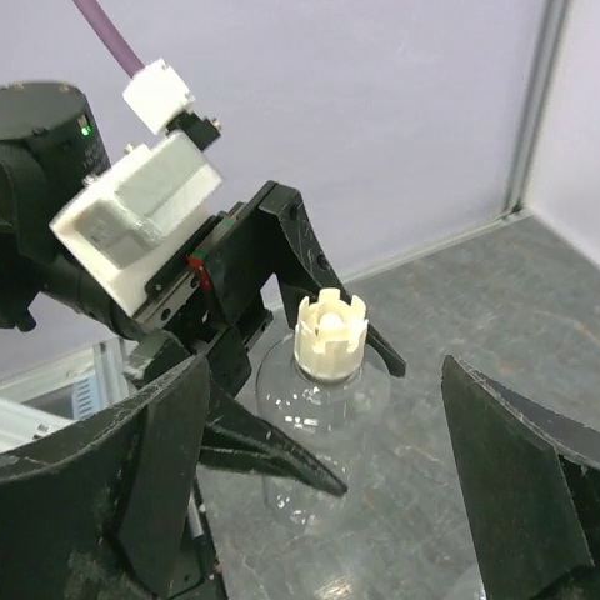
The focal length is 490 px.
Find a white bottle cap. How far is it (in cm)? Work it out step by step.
Pixel: (331, 325)
Opposite edges: (327, 381), (333, 289)
Apparent size = √((333 - 327)² + (381 - 289)²) = 92 px
True size ≈ 4.1 cm
Depth = focal length · true size / apparent size = 490 · 4.1 / 92 = 21.8 cm
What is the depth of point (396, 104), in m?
0.730
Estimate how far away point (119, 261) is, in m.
0.180
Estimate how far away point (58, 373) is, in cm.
74.6
